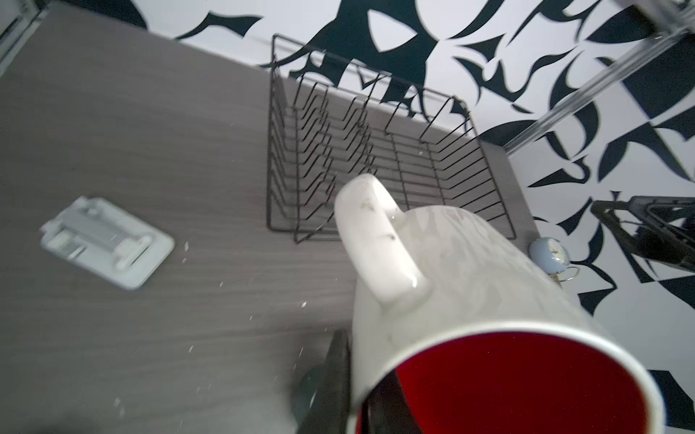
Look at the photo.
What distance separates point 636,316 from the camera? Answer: 22 inches
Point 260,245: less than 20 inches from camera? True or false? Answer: true
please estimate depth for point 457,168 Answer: 27 inches
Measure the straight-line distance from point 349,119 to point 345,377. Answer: 22 inches
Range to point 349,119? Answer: 22 inches
